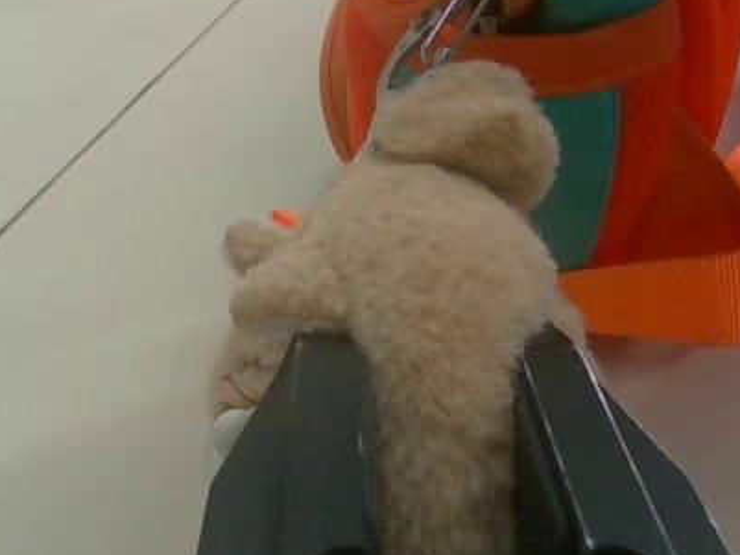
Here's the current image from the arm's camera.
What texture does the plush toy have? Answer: It has a soft, fuzzy, fleece-like texture.
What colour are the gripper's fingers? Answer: The gripper's fingers are dark grey to black.
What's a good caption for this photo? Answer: Robot gripper holding a fuzzy toy
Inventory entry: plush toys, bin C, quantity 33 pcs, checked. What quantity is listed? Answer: 33 pcs
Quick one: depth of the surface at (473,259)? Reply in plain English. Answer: The z-distance from the camera to the surface at (473,259) is 7.7 centimetres.
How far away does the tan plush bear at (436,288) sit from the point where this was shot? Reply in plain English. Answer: The tan plush bear at (436,288) appears at a camera distance of 7.4 centimetres.
